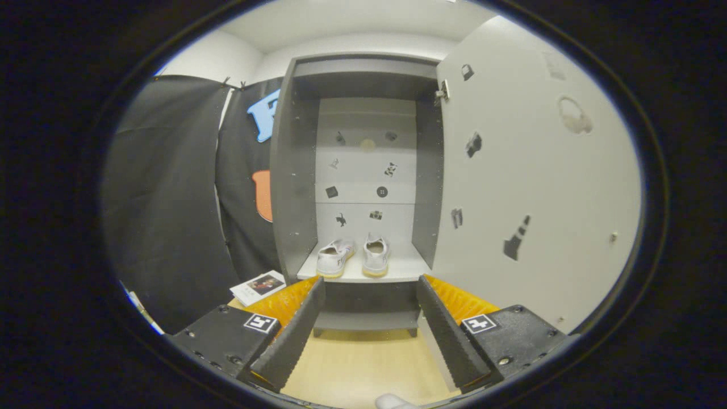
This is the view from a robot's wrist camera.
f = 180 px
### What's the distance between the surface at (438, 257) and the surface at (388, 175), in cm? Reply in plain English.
The vector from the surface at (438, 257) to the surface at (388, 175) has a length of 35.5 cm.

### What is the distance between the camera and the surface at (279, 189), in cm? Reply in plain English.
The surface at (279, 189) is at a depth of 35.5 cm.

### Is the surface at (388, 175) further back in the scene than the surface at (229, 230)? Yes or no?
no

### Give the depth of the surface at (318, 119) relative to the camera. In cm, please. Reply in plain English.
From where the picture was taken, the surface at (318, 119) is about 58.0 cm away.

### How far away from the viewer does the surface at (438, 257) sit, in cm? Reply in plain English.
The surface at (438, 257) has a depth from the camera of 40.6 cm.

